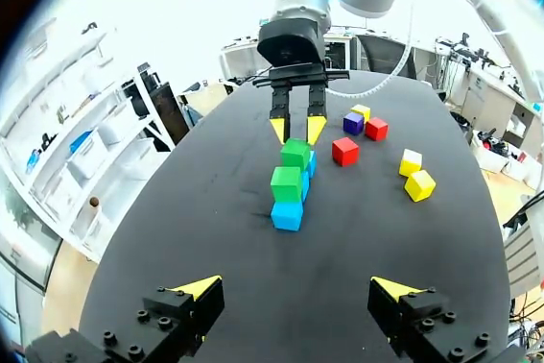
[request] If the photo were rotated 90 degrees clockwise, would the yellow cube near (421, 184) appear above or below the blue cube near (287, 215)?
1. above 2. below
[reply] 2.
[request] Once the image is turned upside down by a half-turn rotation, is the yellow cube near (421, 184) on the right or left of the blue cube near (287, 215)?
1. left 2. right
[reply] 1.
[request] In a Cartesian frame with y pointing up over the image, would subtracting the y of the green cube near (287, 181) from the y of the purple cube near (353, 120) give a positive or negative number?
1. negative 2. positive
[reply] 2.
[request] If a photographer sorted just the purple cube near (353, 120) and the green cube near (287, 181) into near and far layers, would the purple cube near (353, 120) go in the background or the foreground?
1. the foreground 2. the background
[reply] 2.
